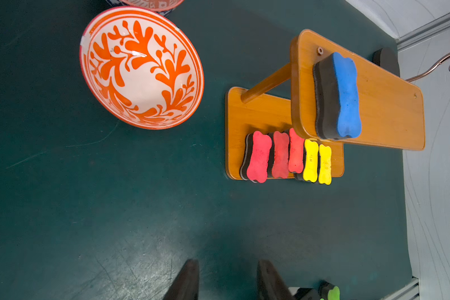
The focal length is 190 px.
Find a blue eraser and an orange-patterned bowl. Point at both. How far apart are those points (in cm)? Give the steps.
Blue eraser: at (334, 71), depth ≈ 16.4 cm
Orange-patterned bowl: at (142, 69), depth ≈ 22.5 cm
Difference across the image ≈ 19.6 cm
Depth difference = 22.5 − 16.4 = 6.1 cm
Straight-line distance = √(difference across the image² + depth difference²) = √(19.6² + 6.1²) = 20.5 cm
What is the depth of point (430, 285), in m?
0.566
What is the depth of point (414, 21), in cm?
56.7
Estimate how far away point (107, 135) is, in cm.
21.7
